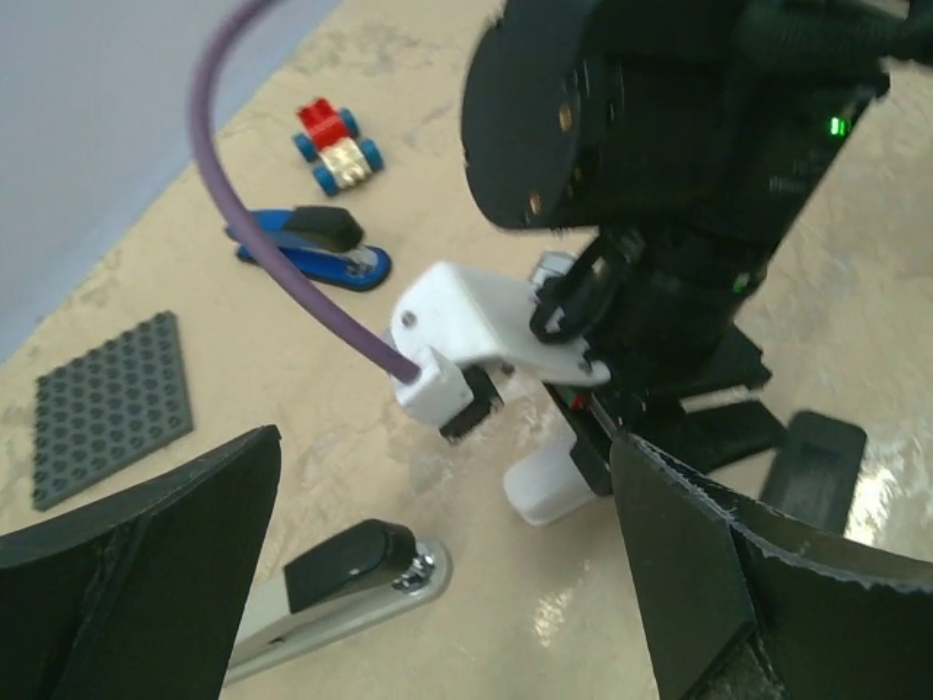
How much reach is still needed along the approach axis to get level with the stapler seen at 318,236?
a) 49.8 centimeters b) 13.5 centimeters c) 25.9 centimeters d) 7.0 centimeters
c) 25.9 centimeters
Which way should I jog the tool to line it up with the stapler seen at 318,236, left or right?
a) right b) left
b) left
